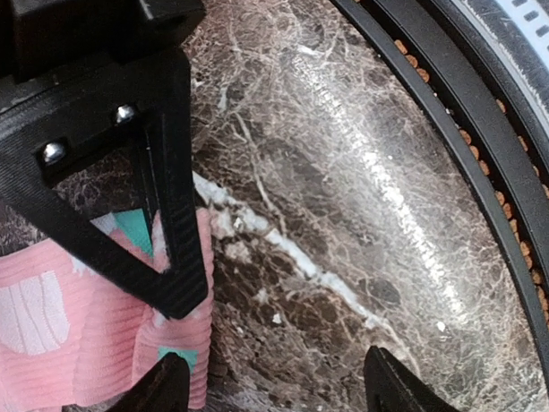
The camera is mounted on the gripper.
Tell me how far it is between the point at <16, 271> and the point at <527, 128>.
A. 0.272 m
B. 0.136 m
A
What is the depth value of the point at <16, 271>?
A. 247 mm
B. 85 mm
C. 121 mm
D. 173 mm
C
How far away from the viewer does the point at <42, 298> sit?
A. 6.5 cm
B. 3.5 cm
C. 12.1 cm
C
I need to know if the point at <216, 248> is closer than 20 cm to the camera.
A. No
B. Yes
B
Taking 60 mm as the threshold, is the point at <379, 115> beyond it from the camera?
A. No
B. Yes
B
